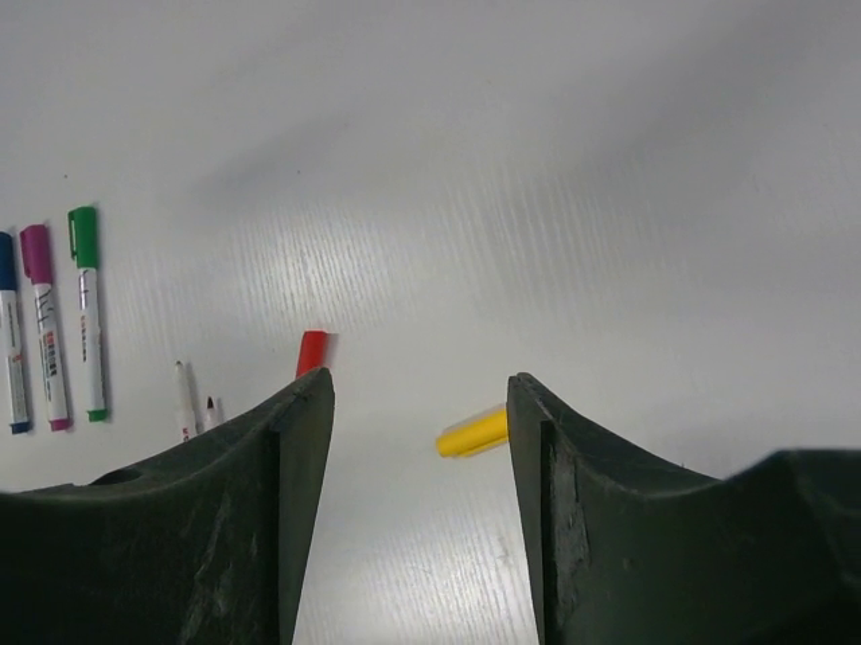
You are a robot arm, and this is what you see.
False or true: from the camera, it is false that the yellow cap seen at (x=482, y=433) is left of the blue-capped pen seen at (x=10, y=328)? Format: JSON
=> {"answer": "true"}
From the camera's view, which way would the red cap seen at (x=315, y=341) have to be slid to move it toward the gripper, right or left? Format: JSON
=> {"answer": "right"}
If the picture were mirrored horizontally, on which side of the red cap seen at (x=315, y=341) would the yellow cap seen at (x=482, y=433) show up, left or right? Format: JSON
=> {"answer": "left"}
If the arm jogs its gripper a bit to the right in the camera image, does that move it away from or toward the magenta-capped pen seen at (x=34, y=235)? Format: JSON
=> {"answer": "away from"}
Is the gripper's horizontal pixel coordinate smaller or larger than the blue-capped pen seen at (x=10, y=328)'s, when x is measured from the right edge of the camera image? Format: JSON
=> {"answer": "smaller"}
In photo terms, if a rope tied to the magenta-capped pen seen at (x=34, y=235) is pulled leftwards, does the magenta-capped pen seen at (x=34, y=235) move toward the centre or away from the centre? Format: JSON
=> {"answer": "away from the centre"}
